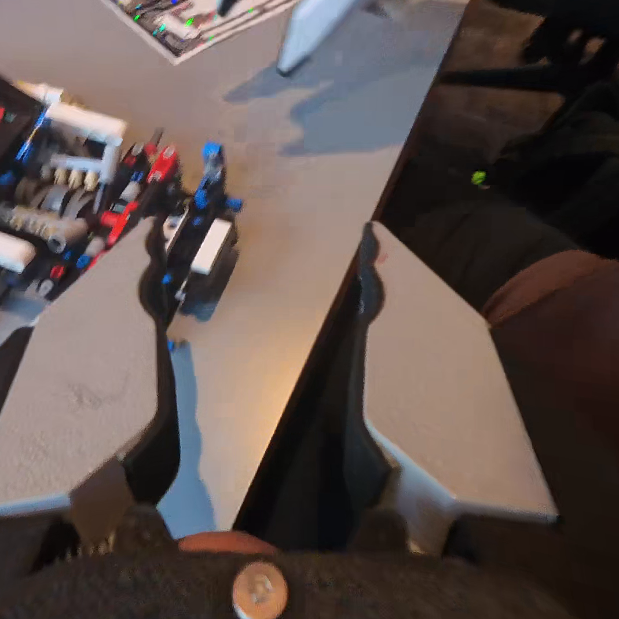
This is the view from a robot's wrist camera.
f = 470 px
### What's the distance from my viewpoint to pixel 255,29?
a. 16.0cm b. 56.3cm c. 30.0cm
c

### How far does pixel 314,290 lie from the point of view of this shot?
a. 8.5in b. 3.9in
a

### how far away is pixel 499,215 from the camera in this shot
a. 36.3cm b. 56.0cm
a

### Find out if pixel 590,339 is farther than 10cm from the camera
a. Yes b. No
a

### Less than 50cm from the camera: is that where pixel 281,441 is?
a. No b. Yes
b

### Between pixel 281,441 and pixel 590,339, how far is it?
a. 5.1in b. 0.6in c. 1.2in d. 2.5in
a

